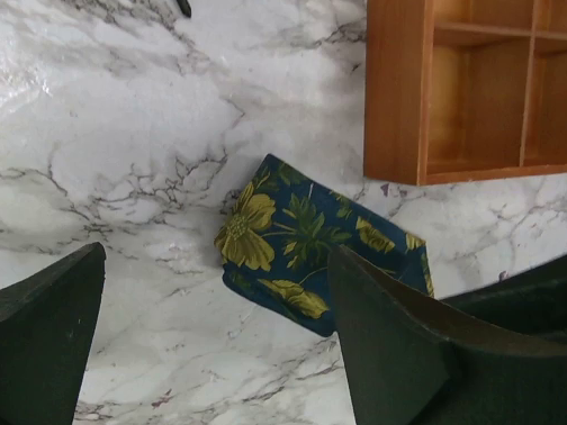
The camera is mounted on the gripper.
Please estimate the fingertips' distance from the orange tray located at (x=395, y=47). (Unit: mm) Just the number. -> 185
